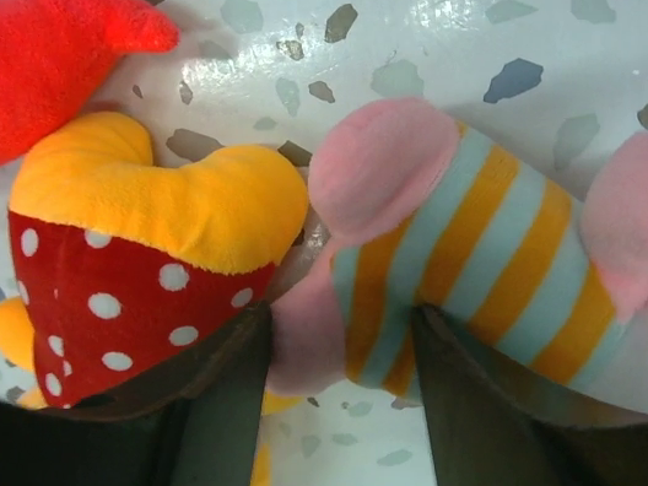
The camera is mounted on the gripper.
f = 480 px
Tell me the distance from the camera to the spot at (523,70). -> The spot at (523,70) lies at roughly 15.6 cm from the camera.
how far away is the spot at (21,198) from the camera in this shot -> The distance between the lens and the spot at (21,198) is 14.4 cm.
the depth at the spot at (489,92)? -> From the lens, the spot at (489,92) is about 16.0 cm away.
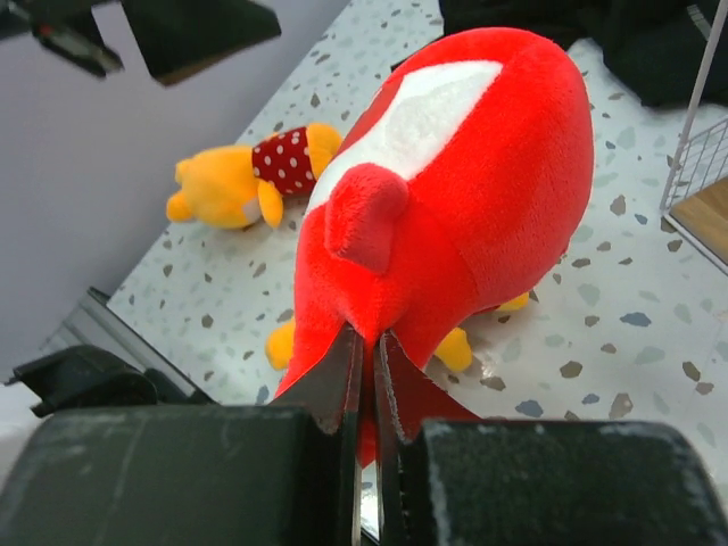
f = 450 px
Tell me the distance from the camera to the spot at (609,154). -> The spot at (609,154) lies at roughly 40.3 cm from the camera.
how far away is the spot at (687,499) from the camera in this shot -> The distance between the lens and the spot at (687,499) is 3.0 cm.
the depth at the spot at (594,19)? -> From the lens, the spot at (594,19) is about 45.7 cm away.
